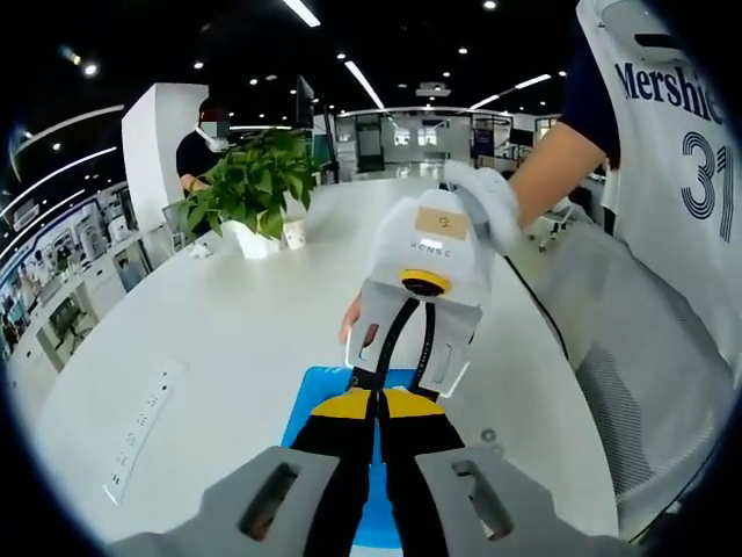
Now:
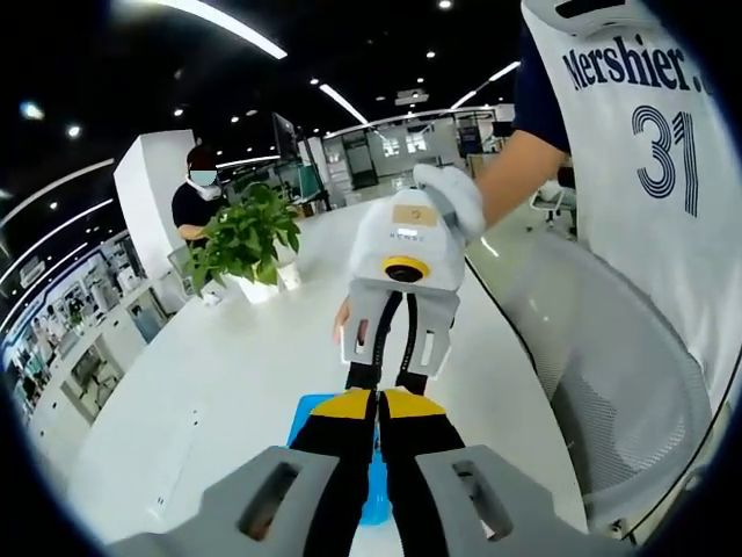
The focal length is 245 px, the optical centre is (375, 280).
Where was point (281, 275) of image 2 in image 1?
[285, 231]
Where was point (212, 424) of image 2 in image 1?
[186, 391]
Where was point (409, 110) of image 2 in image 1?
[428, 103]
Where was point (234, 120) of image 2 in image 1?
[253, 82]
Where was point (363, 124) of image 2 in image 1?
[379, 109]
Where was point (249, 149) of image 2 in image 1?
[262, 115]
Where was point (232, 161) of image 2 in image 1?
[242, 125]
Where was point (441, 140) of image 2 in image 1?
[453, 138]
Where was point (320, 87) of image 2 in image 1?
[345, 63]
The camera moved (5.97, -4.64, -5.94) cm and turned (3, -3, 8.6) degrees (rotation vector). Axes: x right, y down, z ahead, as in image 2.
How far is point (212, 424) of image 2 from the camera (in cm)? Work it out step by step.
In image 1: (186, 391)
Lens distortion: too large to triangulate
Depth by eye: about 31.3 cm
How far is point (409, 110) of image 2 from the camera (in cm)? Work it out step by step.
In image 1: (428, 103)
Lens distortion: too large to triangulate
Depth by eye: about 491.2 cm
